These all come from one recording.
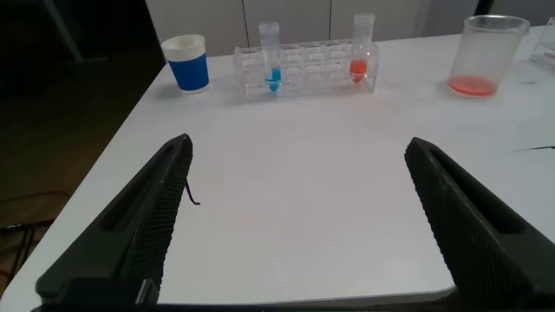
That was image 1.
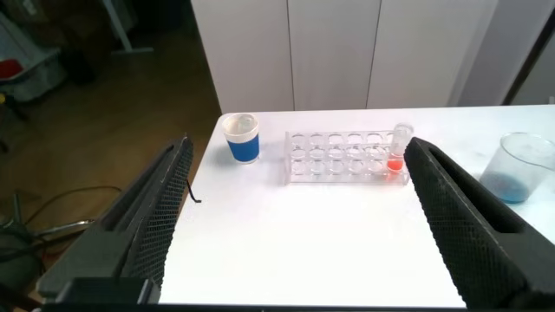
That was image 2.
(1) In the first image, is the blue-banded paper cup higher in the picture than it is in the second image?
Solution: yes
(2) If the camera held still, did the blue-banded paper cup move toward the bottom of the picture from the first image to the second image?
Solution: yes
